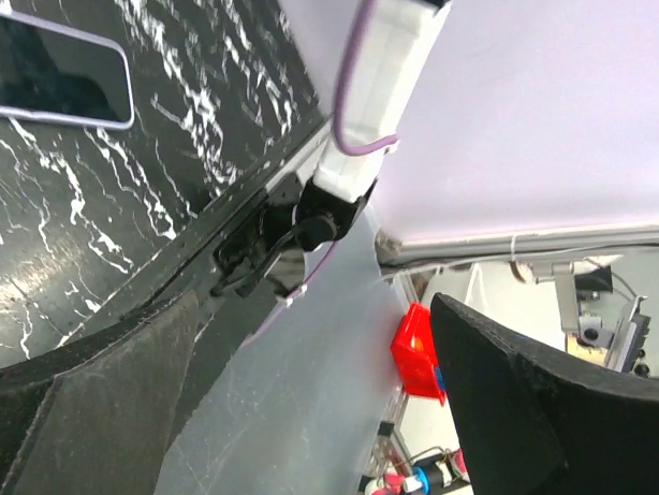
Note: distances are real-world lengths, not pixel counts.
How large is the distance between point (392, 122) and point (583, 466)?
1.157ft

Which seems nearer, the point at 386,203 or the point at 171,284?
the point at 171,284

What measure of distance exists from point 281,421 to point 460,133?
506 mm

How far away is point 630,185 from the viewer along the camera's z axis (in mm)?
633

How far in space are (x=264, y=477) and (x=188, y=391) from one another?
0.582ft

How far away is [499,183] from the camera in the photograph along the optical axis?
704mm

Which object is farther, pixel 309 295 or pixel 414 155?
pixel 414 155

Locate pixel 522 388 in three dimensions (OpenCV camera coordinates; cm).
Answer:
(3.9, 2.9, 8.5)

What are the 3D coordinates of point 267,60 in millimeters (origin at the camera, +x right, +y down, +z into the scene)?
(-86, -259, 580)

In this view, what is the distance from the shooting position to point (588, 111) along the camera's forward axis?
23.12 inches

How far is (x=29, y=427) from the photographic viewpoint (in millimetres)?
62

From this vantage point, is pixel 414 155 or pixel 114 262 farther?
pixel 414 155

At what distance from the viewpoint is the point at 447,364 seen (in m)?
0.133

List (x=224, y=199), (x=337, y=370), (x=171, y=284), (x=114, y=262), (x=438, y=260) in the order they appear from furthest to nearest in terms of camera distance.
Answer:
(x=438, y=260) → (x=337, y=370) → (x=224, y=199) → (x=171, y=284) → (x=114, y=262)

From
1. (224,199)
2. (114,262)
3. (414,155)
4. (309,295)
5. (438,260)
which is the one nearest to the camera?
(114,262)

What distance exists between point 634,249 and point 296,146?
0.546m

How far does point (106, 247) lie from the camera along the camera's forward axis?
364 millimetres

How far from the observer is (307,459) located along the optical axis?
1.919 feet

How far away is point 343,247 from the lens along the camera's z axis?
72.1cm

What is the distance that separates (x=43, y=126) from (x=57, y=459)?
0.342 meters

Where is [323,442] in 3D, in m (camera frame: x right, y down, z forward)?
(-0.009, 0.292, 0.622)

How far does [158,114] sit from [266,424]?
382 millimetres

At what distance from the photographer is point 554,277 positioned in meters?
0.749
